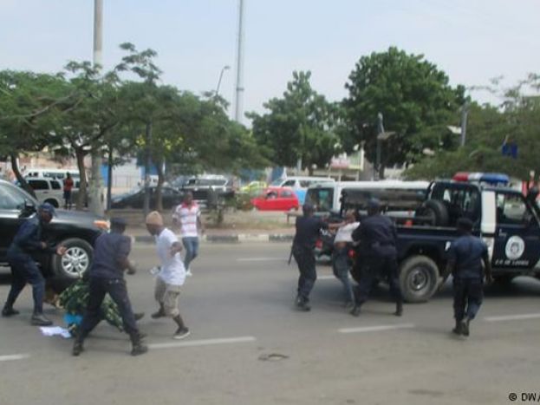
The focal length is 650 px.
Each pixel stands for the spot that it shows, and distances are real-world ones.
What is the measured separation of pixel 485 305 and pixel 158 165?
1503 centimetres

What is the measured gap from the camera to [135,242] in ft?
58.9

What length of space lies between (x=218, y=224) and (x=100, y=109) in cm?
589

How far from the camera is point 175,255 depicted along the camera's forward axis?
7.28 metres

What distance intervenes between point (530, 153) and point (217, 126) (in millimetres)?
12453

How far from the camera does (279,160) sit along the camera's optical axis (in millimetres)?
48575

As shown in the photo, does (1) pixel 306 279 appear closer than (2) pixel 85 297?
No

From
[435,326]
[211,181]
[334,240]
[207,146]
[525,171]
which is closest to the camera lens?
[435,326]

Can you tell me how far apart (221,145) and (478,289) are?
1470cm

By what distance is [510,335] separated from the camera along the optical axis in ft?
25.9

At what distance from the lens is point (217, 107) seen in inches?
809

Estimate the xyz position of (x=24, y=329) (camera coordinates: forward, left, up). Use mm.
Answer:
(7472, 2841, -1476)

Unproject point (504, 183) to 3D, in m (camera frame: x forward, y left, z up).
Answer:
(12.02, -4.32, 0.35)

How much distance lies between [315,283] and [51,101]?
37.0ft

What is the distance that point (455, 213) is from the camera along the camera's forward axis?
10476 millimetres

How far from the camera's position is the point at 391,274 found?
8.91m

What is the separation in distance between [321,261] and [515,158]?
14014 millimetres

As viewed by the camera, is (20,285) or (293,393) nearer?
(293,393)

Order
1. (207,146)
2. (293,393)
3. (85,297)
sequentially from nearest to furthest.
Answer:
(293,393) < (85,297) < (207,146)

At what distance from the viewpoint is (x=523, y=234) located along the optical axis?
10.3 metres

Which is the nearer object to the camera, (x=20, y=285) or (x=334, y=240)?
(x=20, y=285)

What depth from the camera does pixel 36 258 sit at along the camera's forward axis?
1062 cm

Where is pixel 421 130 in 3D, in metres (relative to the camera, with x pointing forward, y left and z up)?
(44.92, -10.48, 4.97)
